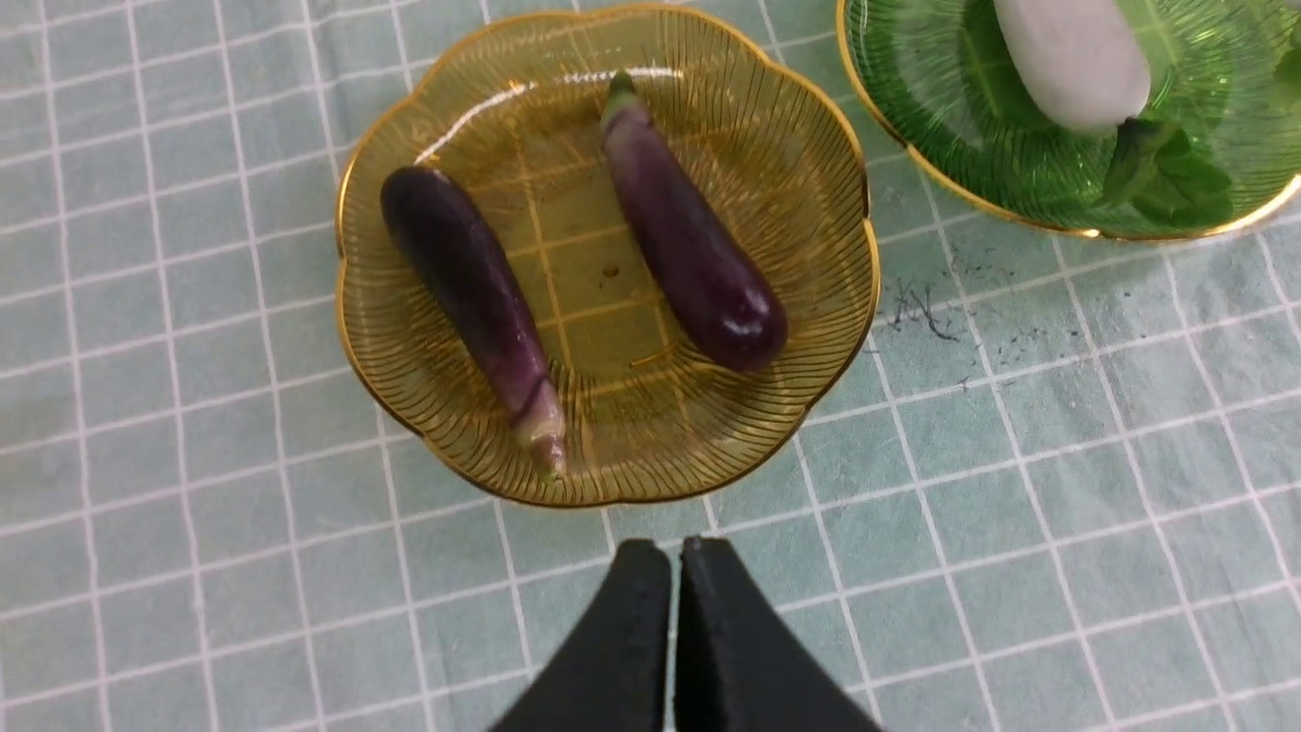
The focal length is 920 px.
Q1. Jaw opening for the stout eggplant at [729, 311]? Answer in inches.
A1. The stout eggplant at [729, 311]: about 1.5 in.

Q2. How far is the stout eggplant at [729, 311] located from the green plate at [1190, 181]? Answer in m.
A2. Looks like 0.231 m.

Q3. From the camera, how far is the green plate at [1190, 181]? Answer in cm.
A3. The camera is 43.5 cm from the green plate at [1190, 181].

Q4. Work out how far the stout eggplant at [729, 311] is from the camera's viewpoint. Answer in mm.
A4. Estimated at 400 mm.

